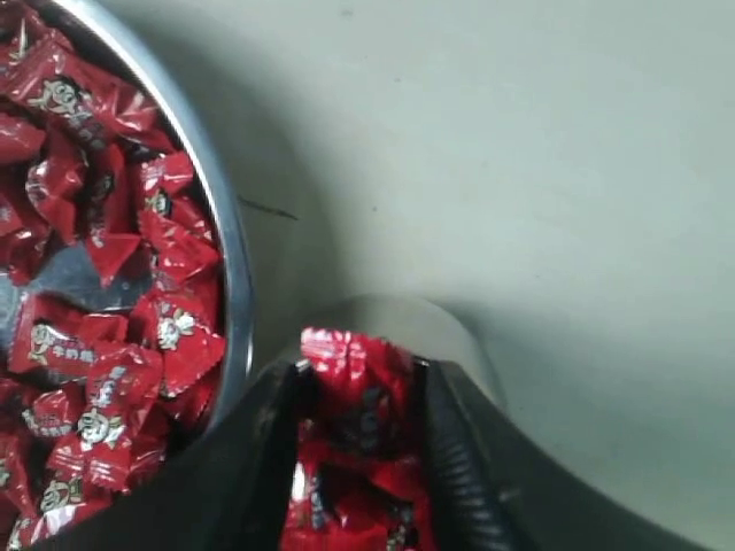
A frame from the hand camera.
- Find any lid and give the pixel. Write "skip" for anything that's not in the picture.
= skip
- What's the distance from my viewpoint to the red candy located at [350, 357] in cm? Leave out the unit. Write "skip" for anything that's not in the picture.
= 11.3
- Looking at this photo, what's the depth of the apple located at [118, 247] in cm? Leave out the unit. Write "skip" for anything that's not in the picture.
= skip
